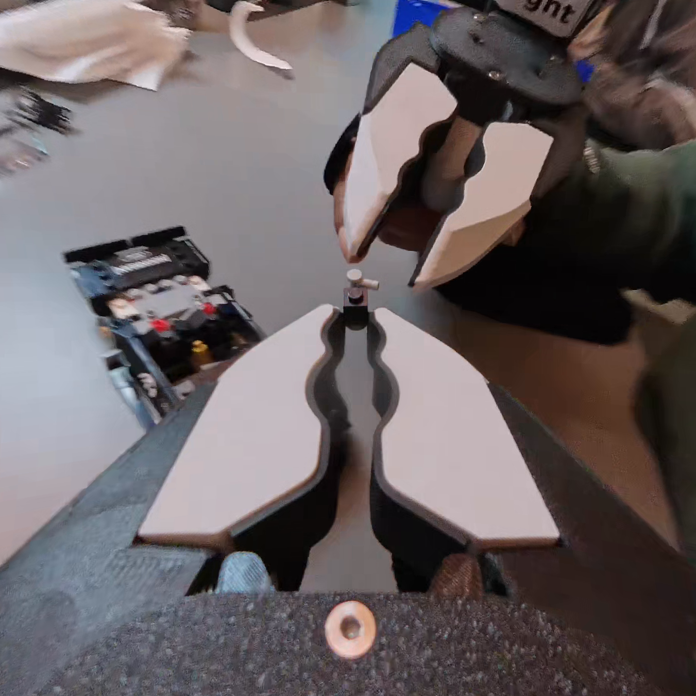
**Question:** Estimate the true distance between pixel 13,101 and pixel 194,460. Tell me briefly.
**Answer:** Roughly 42 centimeters in a straight line.

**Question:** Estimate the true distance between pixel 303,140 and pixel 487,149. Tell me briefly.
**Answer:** Roughly 32 centimeters in a straight line.

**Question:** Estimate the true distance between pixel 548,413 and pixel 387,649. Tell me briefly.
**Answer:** Roughly 25 centimeters in a straight line.

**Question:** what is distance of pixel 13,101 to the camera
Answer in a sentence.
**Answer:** Pixel 13,101 sits about 34 centimeters away.

